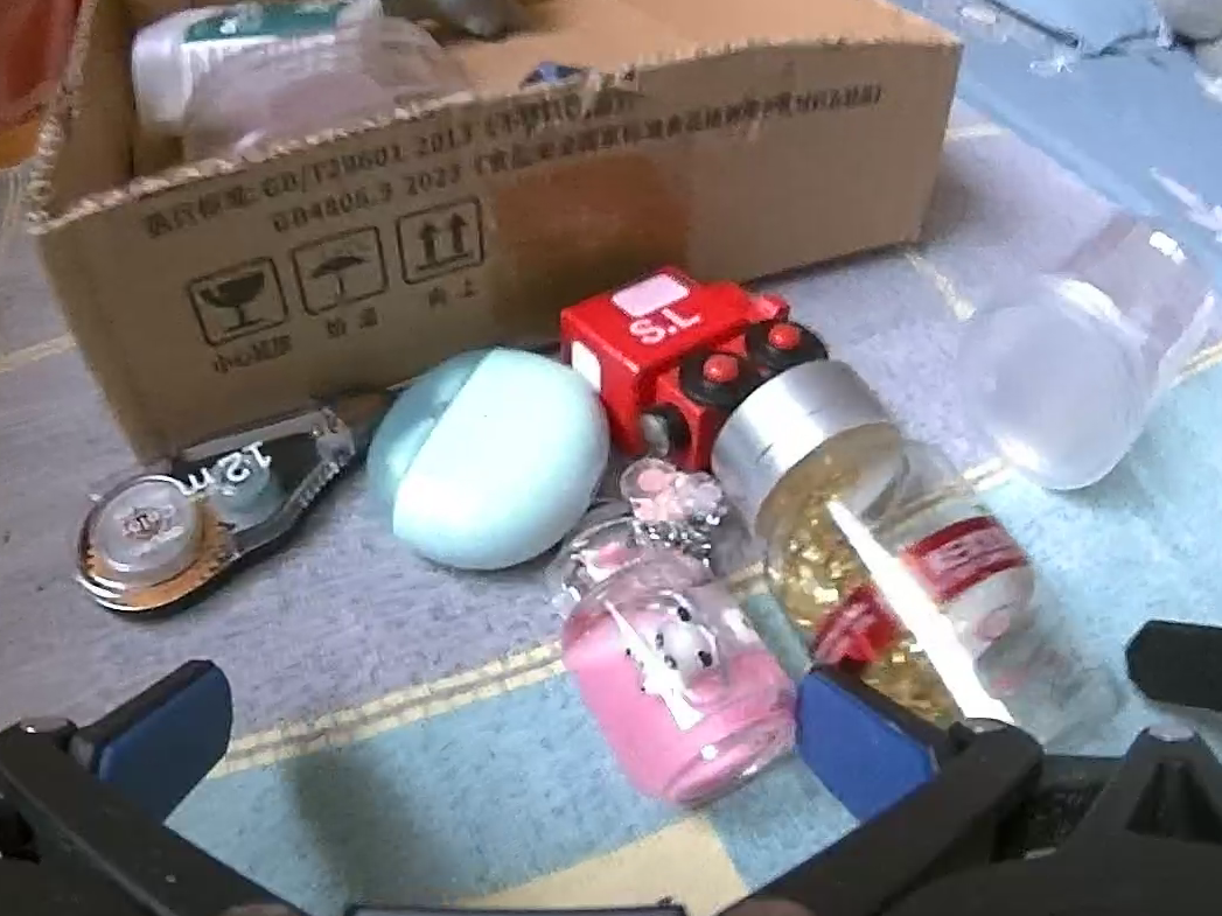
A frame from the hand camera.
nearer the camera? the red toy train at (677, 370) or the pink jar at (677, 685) pink jar
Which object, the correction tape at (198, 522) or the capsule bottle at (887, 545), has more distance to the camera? correction tape
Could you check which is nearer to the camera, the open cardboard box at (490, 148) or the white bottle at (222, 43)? open cardboard box
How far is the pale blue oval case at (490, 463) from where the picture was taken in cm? 18.4
